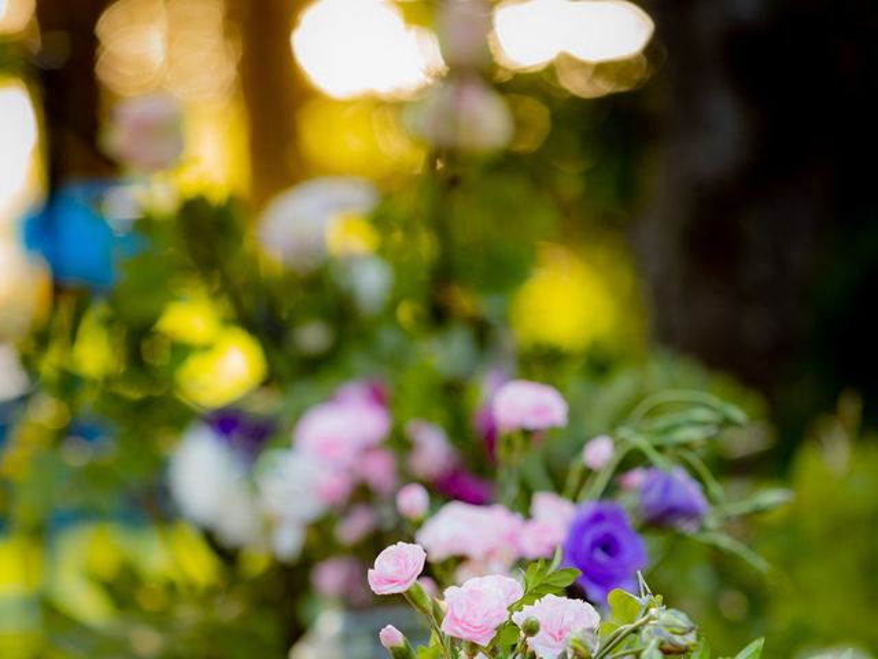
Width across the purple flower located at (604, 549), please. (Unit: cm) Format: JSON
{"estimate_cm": 5.3}

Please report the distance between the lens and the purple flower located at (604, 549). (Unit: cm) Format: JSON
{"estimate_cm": 101.0}

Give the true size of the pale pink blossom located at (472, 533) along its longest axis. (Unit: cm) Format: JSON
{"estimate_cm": 5.6}

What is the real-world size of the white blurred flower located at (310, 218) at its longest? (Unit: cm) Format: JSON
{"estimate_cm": 9.7}

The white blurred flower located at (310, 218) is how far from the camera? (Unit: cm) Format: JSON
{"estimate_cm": 150.1}

